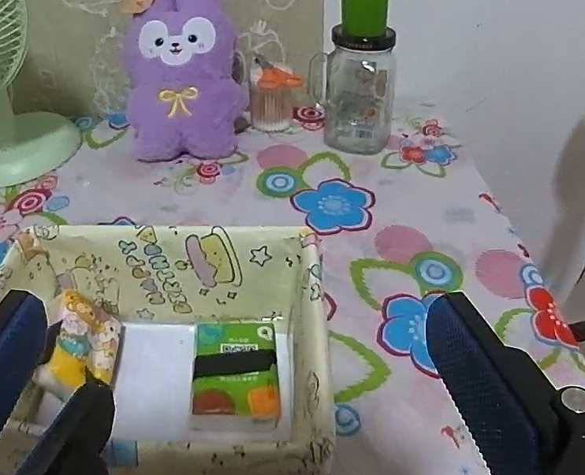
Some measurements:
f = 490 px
The point at <386, 285> — depth (cm)?
Answer:
39.5 centimeters
Determine whether the point at <334, 217> is positioned at a distance of less than 70 centimeters from the camera.
Answer:
Yes
From this vantage point, how far off is the point at <178, 97> (cm)?
Answer:
50.2 centimeters
Is the point at <518, 358> nearer to the camera than the point at <335, 40>, or the other way round?
Answer:
The point at <518, 358>
